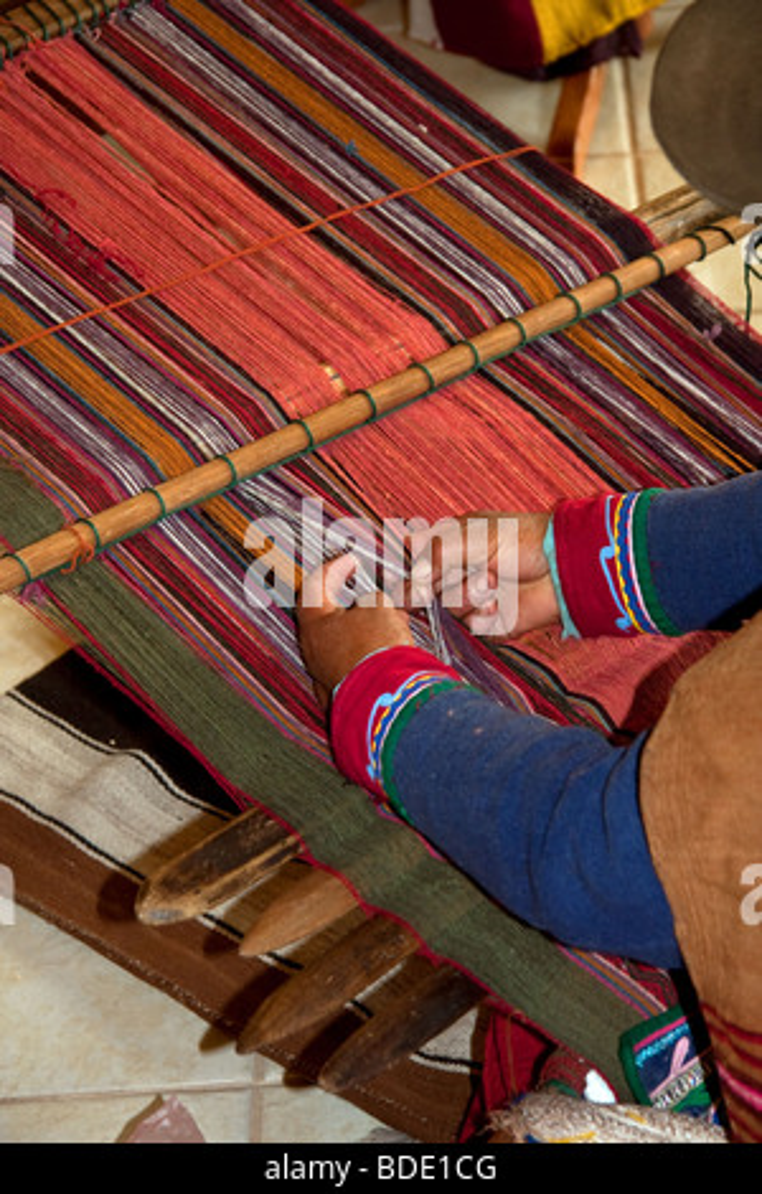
The wooden stool leg at (577, 118) has a width of 0.05 metres.
